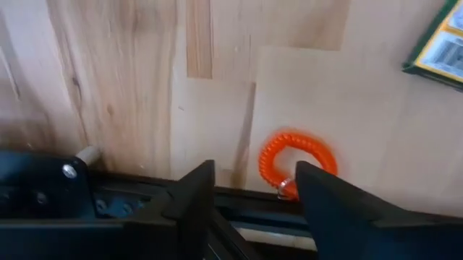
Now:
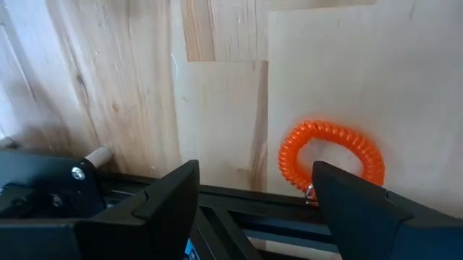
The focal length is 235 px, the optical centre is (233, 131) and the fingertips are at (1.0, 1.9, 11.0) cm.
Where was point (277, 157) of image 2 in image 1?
[257, 160]
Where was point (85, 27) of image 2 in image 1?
[87, 35]
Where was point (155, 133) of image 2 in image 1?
[148, 135]
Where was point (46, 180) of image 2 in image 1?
[29, 178]
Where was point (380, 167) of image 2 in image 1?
[334, 169]
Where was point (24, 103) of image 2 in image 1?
[6, 100]
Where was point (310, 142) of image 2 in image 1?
[284, 149]
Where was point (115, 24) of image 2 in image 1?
[120, 36]
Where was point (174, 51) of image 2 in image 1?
[176, 66]
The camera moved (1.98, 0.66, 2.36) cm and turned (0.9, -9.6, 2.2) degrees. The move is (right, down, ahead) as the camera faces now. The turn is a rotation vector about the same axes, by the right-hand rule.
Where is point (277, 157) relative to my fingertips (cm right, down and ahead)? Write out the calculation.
Match in image 1: (257, 160)
Lens distortion: small
Corrected for the turn = (257, 160) rotated by (-0.9, 9.6, -2.2) degrees = (299, 163)
Shift in x = 299 - 277 = 22 px
Pixels from centre = 299 - 233 = 66 px
Depth = (focal length × move right - pixels from centre × move ahead) / shift = (235 × 1.98 - 66 × 2.36) / 22 = (465.3 - 155.76) / 22 = 309.54 / 22 = 14.1 cm
Right of the camera = (x - centre x) × depth / focal length = (277 - 233) × 14.1 / 235 = 2.6 cm
Down from the camera = (y - centre y) × depth / focal length = (157 - 131) × 14.1 / 235 = 1.6 cm
Offset = (right, down, depth) - fingertips = (2.6, 1.6, 14.1) - (1.0, 1.9, 11.0) = (1.6, -0.3, 3.1) cm
Between the fingers? no
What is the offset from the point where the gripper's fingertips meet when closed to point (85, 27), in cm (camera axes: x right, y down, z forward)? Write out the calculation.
Match in image 1: (87, 35)
Lens distortion: small
Corrected for the turn = (87, 35) rotated by (-0.9, 9.6, -2.2) degrees = (134, 51)
Shift in x = 134 - 85 = 49 px
Pixels from centre = 134 - 233 = -99 px
Depth = (focal length × move right - pixels from centre × move ahead) / shift = (235 × 1.98 - (-99) × 2.36) / 49 = (465.3 - (-233.64)) / 49 = 698.94 / 49 = 14.3 cm
Right of the camera = (x - centre x) × depth / focal length = (85 - 233) × 14.3 / 235 = -9.0 cm
Down from the camera = (y - centre y) × depth / focal length = (27 - 131) × 14.3 / 235 = -6.3 cm
Offset = (right, down, depth) - fingertips = (-9.0, -6.3, 14.3) - (1.0, 1.9, 11.0) = (-10.0, -8.2, 3.3) cm
Between the fingers? no
